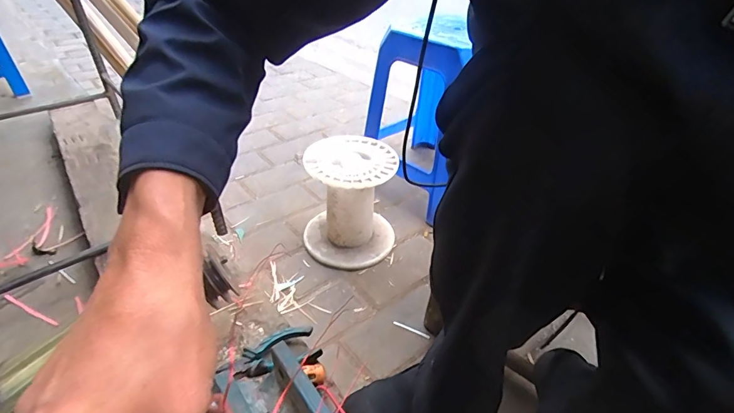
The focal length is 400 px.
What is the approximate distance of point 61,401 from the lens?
170 millimetres

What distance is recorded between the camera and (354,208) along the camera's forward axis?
34.86 inches

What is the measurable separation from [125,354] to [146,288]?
1.18 inches

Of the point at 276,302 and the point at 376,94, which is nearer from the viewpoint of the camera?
the point at 276,302

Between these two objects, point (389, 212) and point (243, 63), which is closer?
point (243, 63)

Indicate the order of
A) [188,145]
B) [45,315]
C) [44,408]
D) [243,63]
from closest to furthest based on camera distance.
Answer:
[44,408]
[188,145]
[243,63]
[45,315]

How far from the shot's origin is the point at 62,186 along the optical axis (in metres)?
0.837

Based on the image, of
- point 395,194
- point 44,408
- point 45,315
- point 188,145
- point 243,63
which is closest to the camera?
point 44,408

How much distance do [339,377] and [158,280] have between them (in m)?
0.601

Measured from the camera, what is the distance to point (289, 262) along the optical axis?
935mm

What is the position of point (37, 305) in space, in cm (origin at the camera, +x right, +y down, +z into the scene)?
(-48.8, 14.7, 59.6)

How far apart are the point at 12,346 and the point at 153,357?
20.63 inches

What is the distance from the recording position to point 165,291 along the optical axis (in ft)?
0.642

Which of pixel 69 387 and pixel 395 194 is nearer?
pixel 69 387

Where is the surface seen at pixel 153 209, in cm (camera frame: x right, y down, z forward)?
(-11.2, 0.2, 21.2)

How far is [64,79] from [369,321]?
1297 millimetres

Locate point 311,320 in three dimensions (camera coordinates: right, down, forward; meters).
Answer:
(-0.112, 0.231, 0.815)

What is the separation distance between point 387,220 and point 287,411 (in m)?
0.744

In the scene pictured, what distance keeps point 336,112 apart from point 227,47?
1425 mm

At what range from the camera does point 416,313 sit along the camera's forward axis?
32.51 inches

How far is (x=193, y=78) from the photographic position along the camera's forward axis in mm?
255

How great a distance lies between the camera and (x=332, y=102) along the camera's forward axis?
179.4 cm

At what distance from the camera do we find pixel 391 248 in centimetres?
97.9
